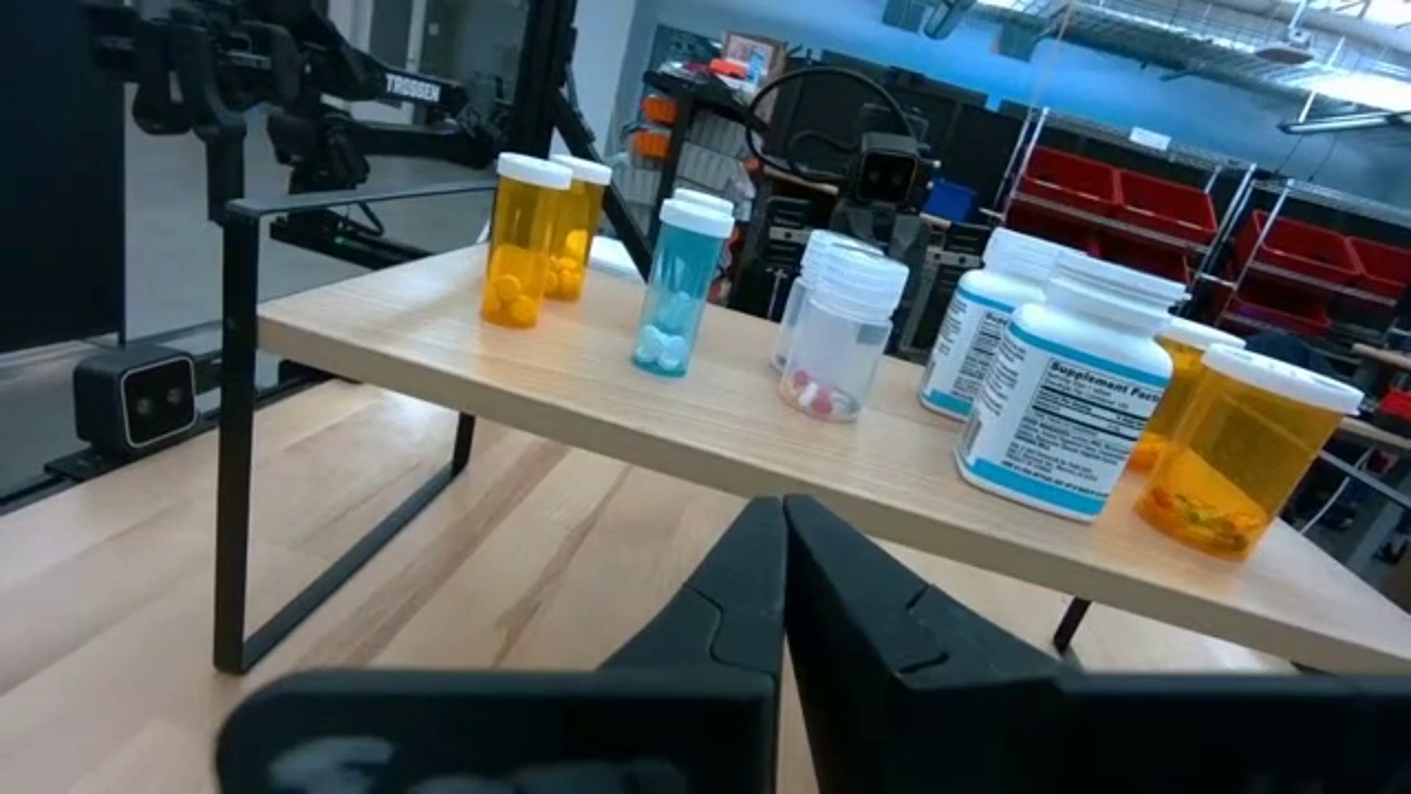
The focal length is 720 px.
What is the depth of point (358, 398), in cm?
49.8
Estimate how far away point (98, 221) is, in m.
2.001
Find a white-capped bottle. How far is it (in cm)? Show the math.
Location: (1081, 371)
Endpoints: (1024, 501), (1124, 268)
Size in pixels = √((1124 - 1024)² + (501 - 268)²) = 254 px
Physical size ≈ 8.2 cm
Depth = focal length × physical size / size in pixels = 720 × 8.2 / 254 = 23.2 cm
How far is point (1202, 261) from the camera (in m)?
3.739
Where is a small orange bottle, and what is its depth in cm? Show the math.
Location: (536, 179)
Endpoints: (493, 235), (553, 250)
Size in pixels = √((553 - 493)² + (250 - 235)²) = 62 px
Physical size ≈ 2.2 cm
Depth = focal length × physical size / size in pixels = 720 × 2.2 / 62 = 25.5 cm
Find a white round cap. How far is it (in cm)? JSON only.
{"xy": [1251, 367], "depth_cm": 23.1}
